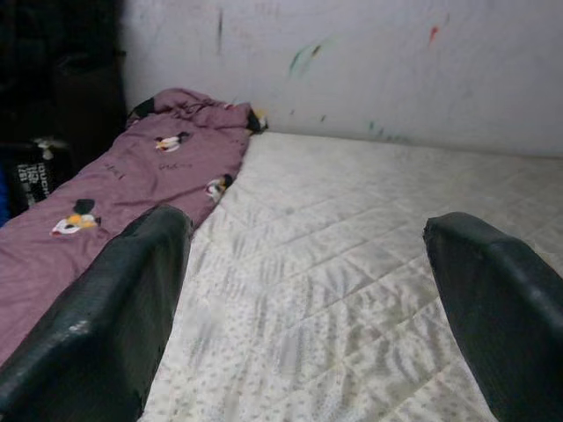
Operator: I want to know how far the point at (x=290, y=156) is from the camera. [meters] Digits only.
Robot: 1.186
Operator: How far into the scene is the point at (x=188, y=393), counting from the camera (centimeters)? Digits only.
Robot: 48.3
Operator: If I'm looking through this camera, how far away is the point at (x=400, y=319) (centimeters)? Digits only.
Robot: 60.7
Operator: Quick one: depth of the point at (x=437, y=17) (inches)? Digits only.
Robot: 45.1
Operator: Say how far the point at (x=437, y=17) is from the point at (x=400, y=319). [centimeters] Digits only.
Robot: 101.3
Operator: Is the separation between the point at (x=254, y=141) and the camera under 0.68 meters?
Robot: No
